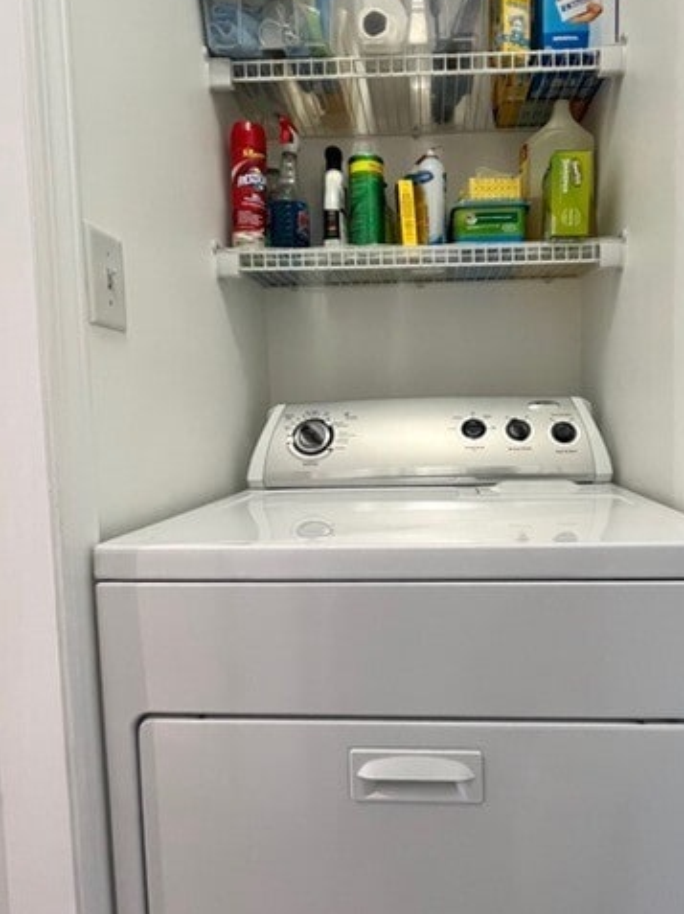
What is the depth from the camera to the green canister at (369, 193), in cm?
133.9
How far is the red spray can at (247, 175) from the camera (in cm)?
127.3
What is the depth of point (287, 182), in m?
1.36
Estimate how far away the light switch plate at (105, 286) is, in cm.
80.8
